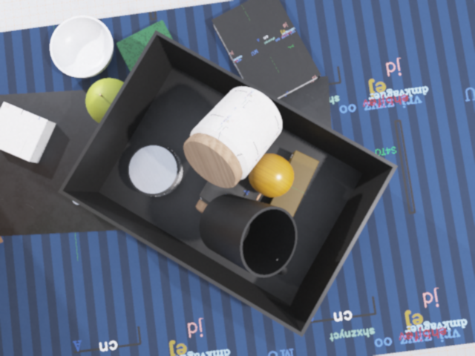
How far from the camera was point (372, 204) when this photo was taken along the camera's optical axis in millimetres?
460

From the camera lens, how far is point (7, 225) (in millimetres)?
588

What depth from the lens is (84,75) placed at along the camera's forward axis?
56.9 centimetres

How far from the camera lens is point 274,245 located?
452mm

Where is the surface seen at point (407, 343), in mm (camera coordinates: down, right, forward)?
(271, 280, 566)

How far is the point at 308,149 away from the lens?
1.914 ft

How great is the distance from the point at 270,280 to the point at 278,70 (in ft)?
1.15

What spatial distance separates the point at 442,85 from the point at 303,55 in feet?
0.81

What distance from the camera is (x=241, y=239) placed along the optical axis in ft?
1.25

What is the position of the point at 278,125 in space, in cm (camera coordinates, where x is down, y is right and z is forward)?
(-6.7, 5.3, 44.4)

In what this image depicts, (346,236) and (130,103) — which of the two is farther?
(130,103)

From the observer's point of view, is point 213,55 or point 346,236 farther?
point 213,55

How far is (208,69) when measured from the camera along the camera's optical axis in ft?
1.64

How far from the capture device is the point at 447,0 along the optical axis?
0.60 m

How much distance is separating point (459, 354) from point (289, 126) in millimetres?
1349

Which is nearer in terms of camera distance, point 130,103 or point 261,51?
point 130,103

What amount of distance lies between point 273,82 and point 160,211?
0.29 metres

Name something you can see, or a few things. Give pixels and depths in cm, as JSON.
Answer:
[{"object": "box", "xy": [24, 133], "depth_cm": 56.9}, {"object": "bowl", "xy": [82, 47], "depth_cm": 60.0}]
